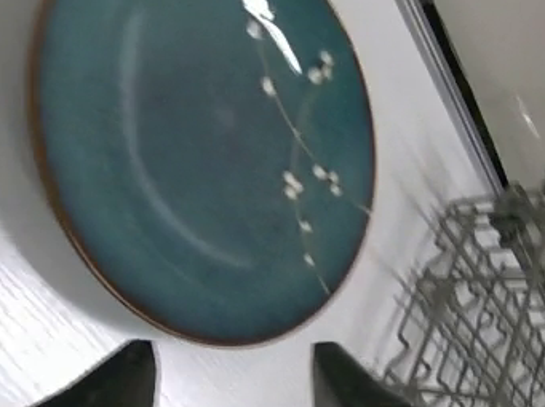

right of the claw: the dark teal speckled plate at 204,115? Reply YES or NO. NO
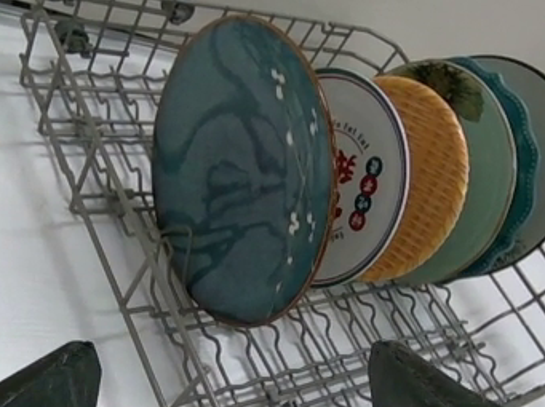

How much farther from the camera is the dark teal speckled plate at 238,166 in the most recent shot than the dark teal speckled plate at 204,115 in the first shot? 0.109 metres
